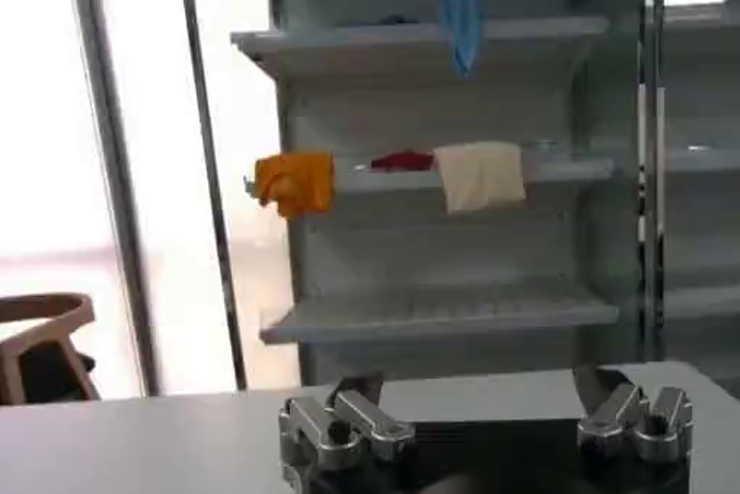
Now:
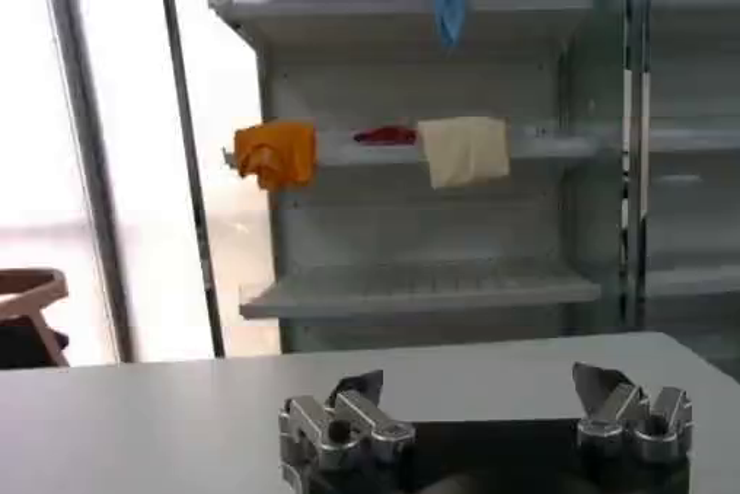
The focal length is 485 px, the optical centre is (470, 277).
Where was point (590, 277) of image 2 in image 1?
[608, 299]
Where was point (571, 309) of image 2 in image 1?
[589, 332]
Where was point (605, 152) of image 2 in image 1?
[620, 174]
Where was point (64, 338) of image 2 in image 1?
[91, 361]
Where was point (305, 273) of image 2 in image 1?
[324, 296]
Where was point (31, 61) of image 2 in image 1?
[65, 96]
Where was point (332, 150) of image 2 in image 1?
[350, 177]
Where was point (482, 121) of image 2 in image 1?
[497, 147]
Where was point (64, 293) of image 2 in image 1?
[92, 318]
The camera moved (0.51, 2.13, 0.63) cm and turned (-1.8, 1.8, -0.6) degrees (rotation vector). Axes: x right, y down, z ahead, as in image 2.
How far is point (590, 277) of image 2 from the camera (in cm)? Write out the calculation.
In image 1: (608, 299)
Lens distortion: small
With the camera's turn undone = (608, 299) rotated by (1.8, -1.8, 0.6) degrees = (591, 285)
Parallax in y = 285 − 277 = 8 px, too small to triangulate
Estimated depth ≈ 132.8 cm
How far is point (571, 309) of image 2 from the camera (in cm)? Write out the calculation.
In image 1: (589, 332)
Lens distortion: small
With the camera's turn undone = (589, 332) rotated by (1.8, -1.8, 0.6) degrees = (572, 317)
Parallax in y = 317 − 309 = 8 px, too small to triangulate
Estimated depth ≈ 154.1 cm
